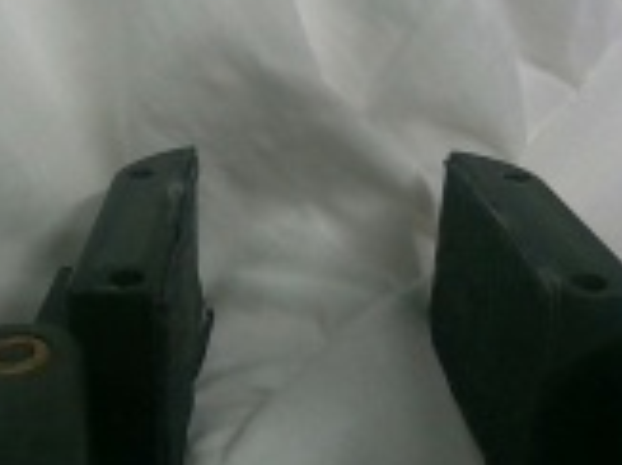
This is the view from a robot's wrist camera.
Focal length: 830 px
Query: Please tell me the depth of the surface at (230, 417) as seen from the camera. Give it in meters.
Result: about 0.112 meters
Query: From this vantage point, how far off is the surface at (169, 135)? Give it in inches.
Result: about 5.1 inches
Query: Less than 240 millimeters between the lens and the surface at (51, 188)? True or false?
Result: true
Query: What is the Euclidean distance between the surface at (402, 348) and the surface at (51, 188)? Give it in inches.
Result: about 2.3 inches
